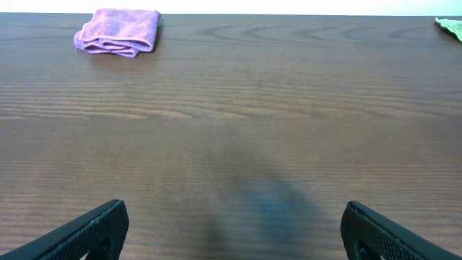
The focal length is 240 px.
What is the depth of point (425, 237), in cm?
21.2
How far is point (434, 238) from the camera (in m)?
0.212
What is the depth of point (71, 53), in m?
0.419
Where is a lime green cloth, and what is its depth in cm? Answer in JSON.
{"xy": [451, 24], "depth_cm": 49.8}
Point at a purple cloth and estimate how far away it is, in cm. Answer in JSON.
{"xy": [118, 32], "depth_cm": 40.3}
